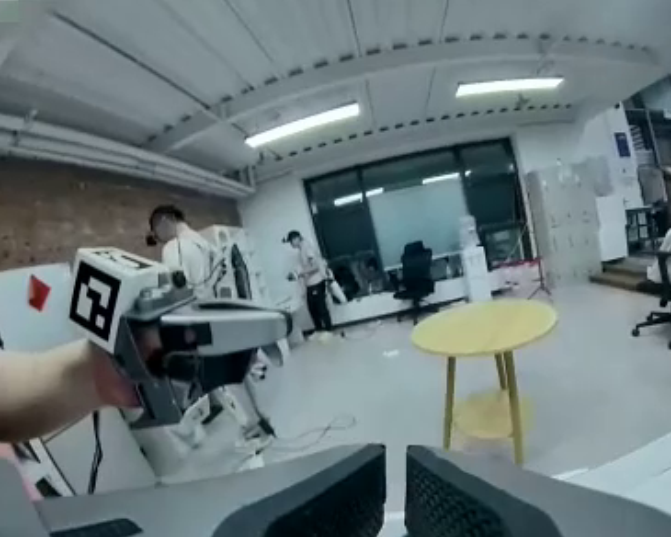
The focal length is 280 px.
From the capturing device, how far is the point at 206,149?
344.5 cm

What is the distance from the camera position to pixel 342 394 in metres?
2.212

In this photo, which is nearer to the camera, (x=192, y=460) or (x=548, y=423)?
(x=548, y=423)

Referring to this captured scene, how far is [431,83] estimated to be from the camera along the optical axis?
291.2 cm

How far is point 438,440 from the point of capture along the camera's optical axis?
4.287ft

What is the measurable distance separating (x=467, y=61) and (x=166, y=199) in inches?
137.79

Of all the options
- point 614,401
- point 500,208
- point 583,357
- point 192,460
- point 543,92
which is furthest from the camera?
point 500,208

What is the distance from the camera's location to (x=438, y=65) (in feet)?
7.357

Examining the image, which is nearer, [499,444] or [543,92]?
[499,444]

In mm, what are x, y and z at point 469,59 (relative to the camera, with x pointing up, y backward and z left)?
(1995, -2127, -1134)

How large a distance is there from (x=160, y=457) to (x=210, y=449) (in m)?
0.499

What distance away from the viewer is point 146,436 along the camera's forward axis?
6.109ft

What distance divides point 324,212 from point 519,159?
332.7 cm

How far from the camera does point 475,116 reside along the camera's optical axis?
3856 millimetres

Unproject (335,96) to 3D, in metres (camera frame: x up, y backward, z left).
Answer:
(1.956, -3.010, 0.057)

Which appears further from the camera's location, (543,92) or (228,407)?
(543,92)

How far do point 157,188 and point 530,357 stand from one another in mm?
4179

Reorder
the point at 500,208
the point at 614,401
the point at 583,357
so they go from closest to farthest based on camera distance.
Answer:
the point at 614,401 < the point at 583,357 < the point at 500,208

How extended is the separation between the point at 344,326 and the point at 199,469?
3.107m

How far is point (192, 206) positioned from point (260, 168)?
1409 mm

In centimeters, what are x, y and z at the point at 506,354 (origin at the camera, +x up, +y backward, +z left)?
(-30.0, -84.4, -61.0)

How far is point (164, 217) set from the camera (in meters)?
1.739

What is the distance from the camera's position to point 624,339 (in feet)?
4.844
